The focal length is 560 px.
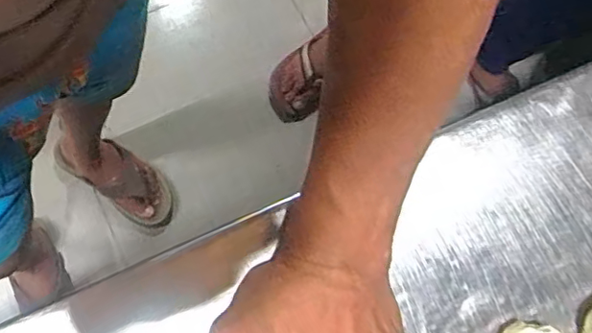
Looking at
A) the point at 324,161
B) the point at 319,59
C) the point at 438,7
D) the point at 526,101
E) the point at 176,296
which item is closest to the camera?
the point at 438,7

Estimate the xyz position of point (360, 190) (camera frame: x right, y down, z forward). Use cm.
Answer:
(3.0, 1.1, 28.2)

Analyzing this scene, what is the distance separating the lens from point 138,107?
1.187 meters

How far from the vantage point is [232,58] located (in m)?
1.270

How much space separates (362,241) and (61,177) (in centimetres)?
94.9

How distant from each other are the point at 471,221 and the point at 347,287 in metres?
0.115

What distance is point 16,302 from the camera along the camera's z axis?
1.019m

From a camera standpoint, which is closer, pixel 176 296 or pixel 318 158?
pixel 318 158

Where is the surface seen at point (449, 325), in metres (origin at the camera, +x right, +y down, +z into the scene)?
(0.089, 0.093, 0.361)

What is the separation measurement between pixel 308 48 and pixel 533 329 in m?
0.945

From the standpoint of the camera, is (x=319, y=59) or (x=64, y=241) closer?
(x=64, y=241)

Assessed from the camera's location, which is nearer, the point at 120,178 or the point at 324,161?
the point at 324,161

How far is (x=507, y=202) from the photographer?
0.385 metres

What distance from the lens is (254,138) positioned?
122.3 cm

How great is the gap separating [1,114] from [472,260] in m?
0.388

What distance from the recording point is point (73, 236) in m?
1.084

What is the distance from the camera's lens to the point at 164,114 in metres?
1.210

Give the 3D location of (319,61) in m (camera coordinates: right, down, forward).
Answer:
(0.049, -0.228, 1.220)

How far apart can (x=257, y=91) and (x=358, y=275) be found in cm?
97.5

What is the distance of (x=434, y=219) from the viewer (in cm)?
37.5

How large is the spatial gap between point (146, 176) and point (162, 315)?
2.687 ft

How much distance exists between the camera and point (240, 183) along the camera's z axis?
1188 millimetres

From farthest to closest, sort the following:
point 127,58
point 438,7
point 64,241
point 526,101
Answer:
point 64,241
point 127,58
point 526,101
point 438,7
